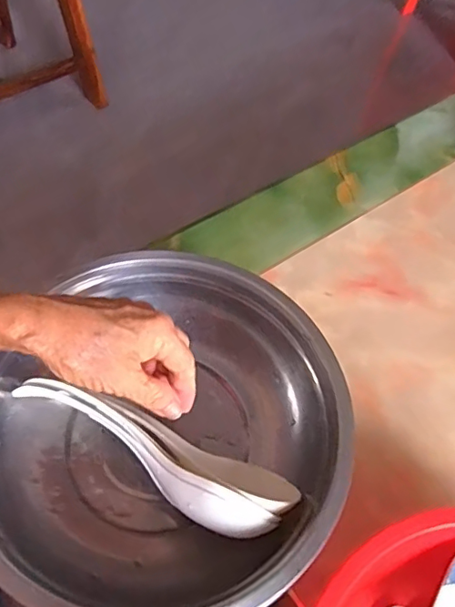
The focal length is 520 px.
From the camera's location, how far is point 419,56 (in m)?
2.012

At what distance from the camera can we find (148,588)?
0.337 meters

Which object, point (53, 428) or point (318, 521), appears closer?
point (318, 521)

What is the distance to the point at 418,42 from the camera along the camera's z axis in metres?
1.975

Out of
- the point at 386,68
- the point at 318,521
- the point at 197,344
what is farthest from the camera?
the point at 386,68

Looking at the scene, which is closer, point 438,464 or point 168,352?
point 168,352

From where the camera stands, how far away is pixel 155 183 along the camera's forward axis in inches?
53.49

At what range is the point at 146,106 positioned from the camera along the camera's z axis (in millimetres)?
1464

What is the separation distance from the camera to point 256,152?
1.404m

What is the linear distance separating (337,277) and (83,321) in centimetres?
30.0

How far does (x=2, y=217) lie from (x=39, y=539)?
109.8 cm

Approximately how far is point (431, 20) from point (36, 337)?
7.120 feet

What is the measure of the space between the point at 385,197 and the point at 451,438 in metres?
0.285

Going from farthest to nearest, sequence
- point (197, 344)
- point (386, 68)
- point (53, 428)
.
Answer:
1. point (386, 68)
2. point (197, 344)
3. point (53, 428)

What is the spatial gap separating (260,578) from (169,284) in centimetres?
22.8

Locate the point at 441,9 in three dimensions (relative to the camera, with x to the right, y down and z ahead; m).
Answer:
(0.801, -1.102, 1.907)

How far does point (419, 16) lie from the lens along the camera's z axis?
1931 mm

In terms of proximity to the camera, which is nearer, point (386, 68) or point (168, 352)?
point (168, 352)

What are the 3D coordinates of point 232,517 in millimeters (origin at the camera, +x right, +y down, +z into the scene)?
(3, 134, 338)

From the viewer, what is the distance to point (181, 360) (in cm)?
34.9

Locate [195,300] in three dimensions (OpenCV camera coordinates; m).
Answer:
(-0.028, -0.003, 0.447)

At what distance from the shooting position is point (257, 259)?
0.529m

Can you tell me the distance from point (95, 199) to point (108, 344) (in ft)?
3.496
